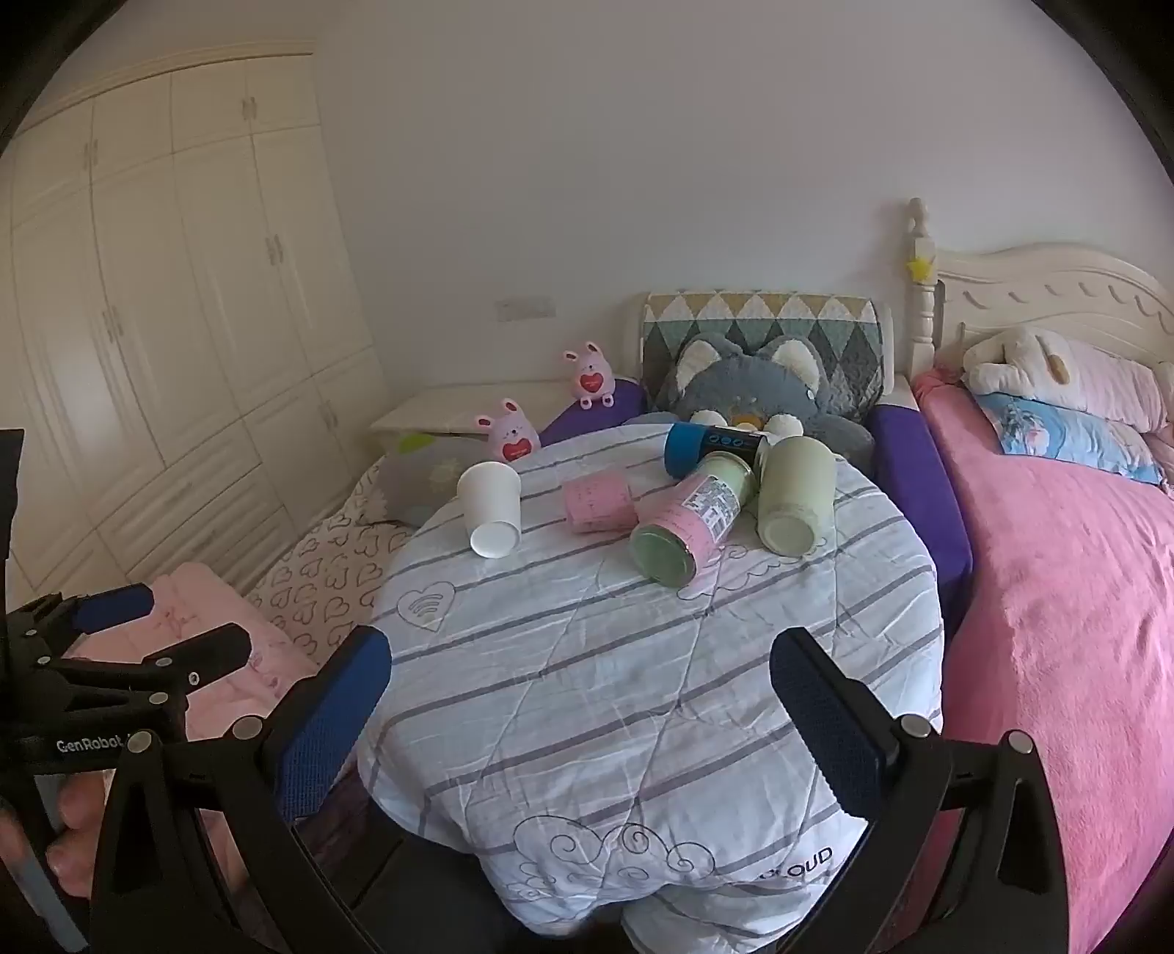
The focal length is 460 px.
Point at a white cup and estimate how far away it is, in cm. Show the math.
Position in the image: (491, 485)
Edge pixels: (489, 461), (489, 558)
Size in the image = 558 - 461 = 97 px
Physical size ~ 10.4 cm
Distance = focal length * physical size / size in the image = 460 * 10.4 / 97 = 49.3 cm
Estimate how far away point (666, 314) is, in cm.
115.9
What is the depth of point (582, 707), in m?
0.30
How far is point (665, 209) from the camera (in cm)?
111.4
